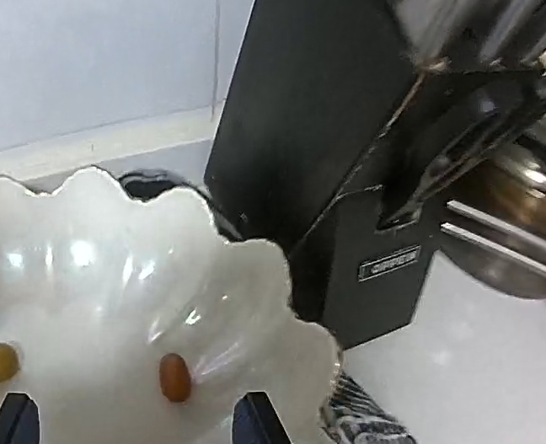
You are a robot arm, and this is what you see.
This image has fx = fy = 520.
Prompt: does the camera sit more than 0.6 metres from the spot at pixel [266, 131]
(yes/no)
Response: No.

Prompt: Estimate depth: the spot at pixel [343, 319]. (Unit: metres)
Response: 0.293

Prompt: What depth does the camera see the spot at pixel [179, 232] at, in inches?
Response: 11.6

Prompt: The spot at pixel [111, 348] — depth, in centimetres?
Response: 28.0

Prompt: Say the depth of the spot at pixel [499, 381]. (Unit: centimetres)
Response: 31.9

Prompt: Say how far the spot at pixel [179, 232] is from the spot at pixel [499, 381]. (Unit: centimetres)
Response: 23.3

